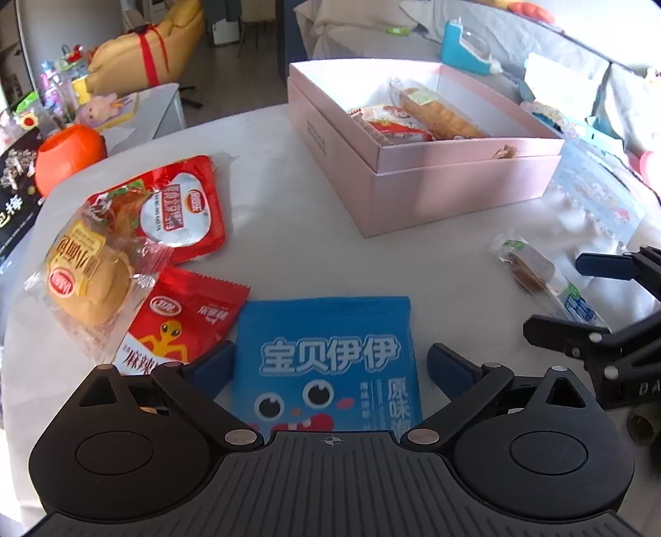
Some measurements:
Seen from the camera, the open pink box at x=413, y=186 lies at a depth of 18 cm.
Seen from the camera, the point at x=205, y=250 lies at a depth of 19 cm.
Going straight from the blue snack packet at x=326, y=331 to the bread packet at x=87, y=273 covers 14 cm.
